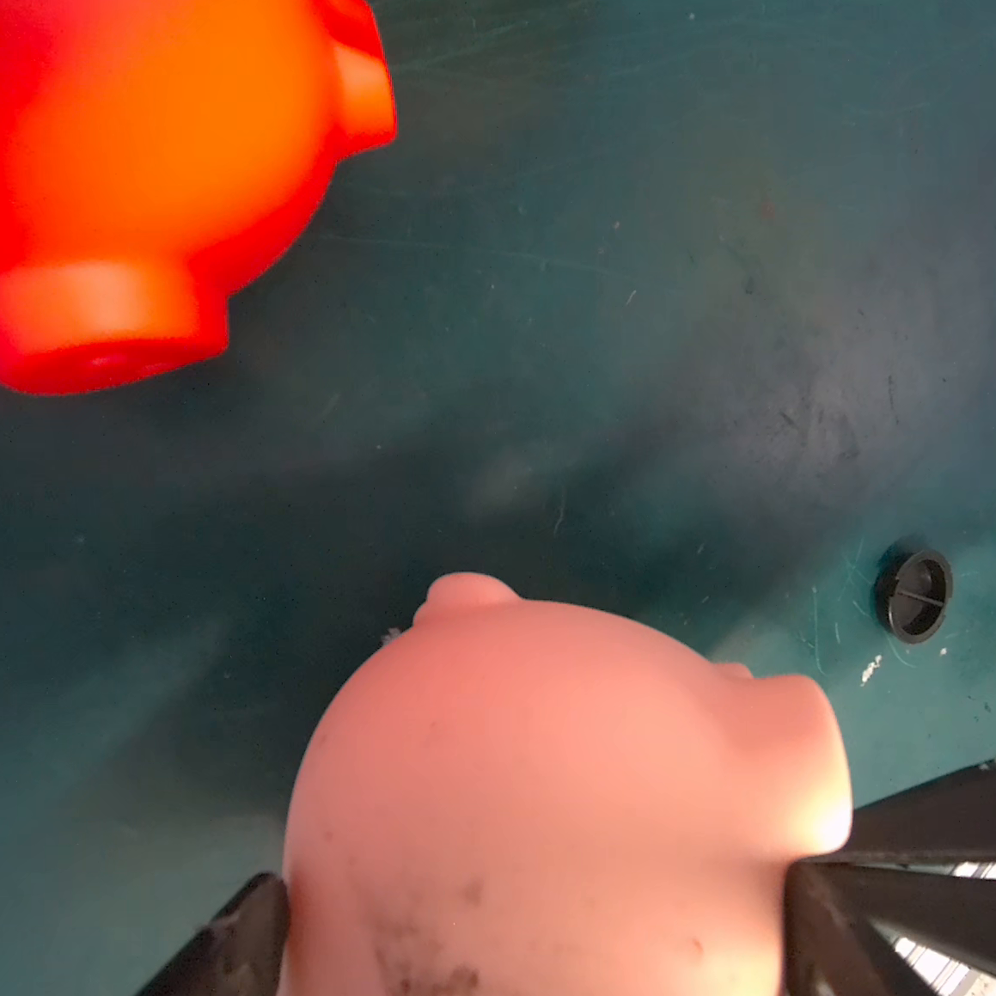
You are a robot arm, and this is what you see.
**Question:** After a vertical flip (top swapped with bottom), which half of the image would the red piggy bank at (27, 173) be in, left or right?
**Answer:** Left

**Question:** In top-left-origin pixel coordinates, would checking whether the y of the peach-pink piggy bank at (565, 796) is below the y of the red piggy bank at (27, 173) numerically return true?
**Answer:** No

**Question:** If the gripper moved a little to the right in this view, would it get closer to the red piggy bank at (27, 173)?
**Answer:** No

